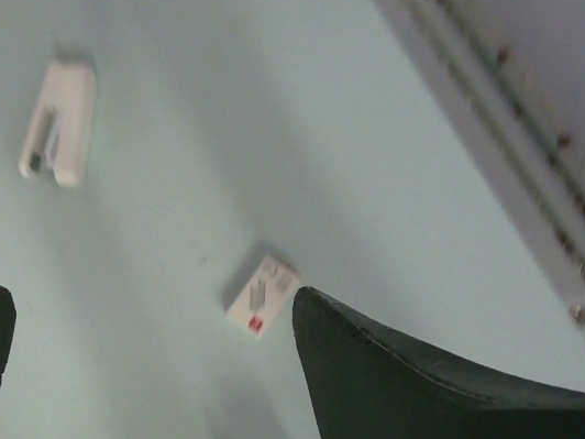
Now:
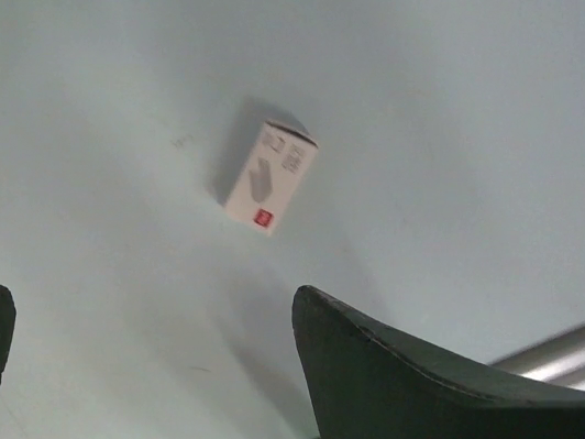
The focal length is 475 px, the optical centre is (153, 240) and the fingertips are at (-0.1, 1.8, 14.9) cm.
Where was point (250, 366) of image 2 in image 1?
out of view
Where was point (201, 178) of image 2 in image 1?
[214, 290]
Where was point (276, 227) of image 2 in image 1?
[264, 332]
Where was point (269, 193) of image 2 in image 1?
[262, 305]
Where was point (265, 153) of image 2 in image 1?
[263, 276]
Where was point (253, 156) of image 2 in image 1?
[254, 277]
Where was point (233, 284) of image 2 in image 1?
[224, 377]
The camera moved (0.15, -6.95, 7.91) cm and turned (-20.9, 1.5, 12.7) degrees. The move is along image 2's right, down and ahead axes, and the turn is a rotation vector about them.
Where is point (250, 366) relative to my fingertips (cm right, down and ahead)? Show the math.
In image 1: out of view, so can't triangulate
Depth ~ 30.6 cm
Right of the camera = (x - centre x) * depth / focal length = (250 - 153) * 30.6 / 475 = 6.2 cm
Down from the camera = (y - centre y) * depth / focal length = (366 - 240) * 30.6 / 475 = 8.1 cm
From the fingertips = (right, down, depth) - fingertips = (6.2, 8.1, 30.6) - (-0.1, 1.8, 14.9) = (6.3, 6.3, 15.7) cm
Would closing now pinch that exact spot? no
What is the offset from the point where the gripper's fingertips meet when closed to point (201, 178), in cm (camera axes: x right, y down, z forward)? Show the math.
In image 1: (214, 290)
Lens distortion: small
Without the rotation = (214, 290) rotated by (20.9, -1.5, -12.7) degrees = (193, 101)
Disparity in y = 101 - 178 = -77 px
Pixels from centre = 101 - 240 = -139 px
Depth = (focal length * move down - pixels from centre * move ahead) / disparity = (475 * (-6.95) - (-139) * 7.91) / (-77) = (-3301.25 - (-1099.49)) / (-77) = -2201.76 / (-77) = 28.6 cm
Right of the camera = (x - centre x) * depth / focal length = (201 - 153) * 28.6 / 475 = 2.9 cm
Down from the camera = (y - centre y) * depth / focal length = (178 - 240) * 28.6 / 475 = -3.7 cm
From the fingertips = (right, down, depth) - fingertips = (2.9, -3.7, 28.6) - (-0.1, 1.8, 14.9) = (3.0, -5.5, 13.7) cm
Would closing now pinch that exact spot? no
